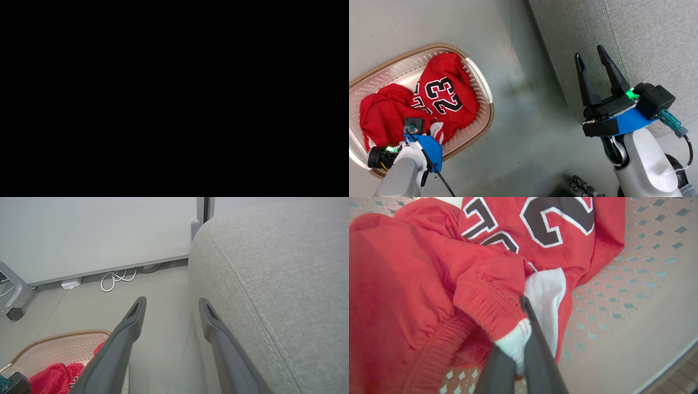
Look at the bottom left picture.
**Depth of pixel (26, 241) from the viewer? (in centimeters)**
Around 53.2 cm.

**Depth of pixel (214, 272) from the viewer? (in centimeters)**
Around 20.1 cm.

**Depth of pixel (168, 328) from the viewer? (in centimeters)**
Around 49.5 cm.

